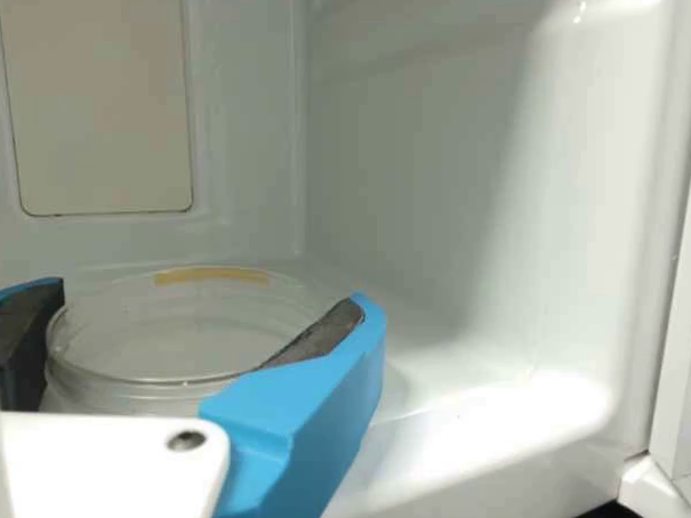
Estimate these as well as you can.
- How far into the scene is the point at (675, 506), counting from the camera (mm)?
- 159 mm from the camera.
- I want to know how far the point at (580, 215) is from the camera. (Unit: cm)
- Estimated at 16.9 cm.
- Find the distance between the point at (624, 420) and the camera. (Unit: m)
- 0.166 m, roughly.
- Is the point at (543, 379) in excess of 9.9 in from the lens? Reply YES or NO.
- NO.
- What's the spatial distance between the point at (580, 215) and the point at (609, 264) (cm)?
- My estimate is 1.9 cm.
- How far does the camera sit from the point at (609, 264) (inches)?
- It's roughly 6.4 in from the lens.
